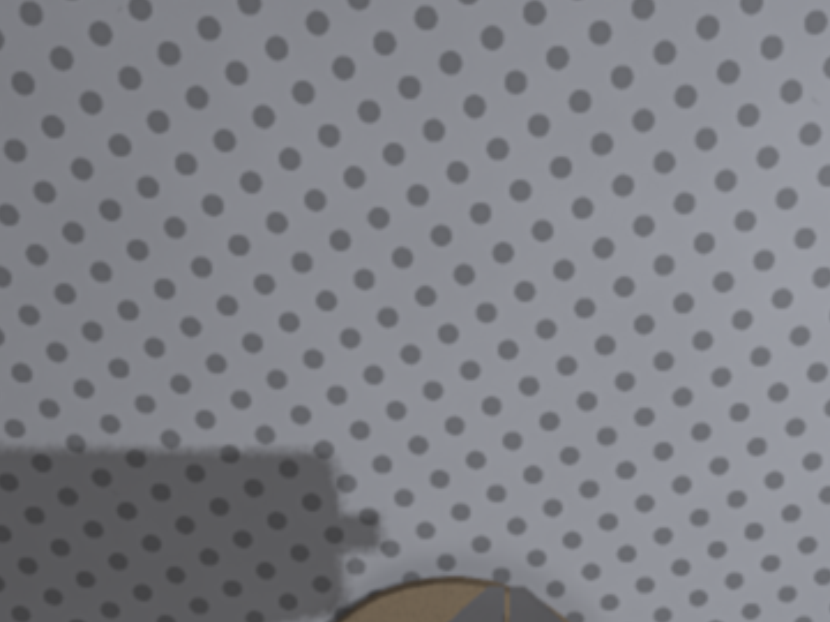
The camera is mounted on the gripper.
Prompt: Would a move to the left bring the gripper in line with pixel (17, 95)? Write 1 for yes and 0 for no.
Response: 1

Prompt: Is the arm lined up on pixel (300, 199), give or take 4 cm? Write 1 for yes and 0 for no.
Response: 0

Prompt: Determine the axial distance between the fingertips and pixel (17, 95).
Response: Around 6.0 cm

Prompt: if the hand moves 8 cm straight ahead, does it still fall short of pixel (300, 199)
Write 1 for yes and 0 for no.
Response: 0

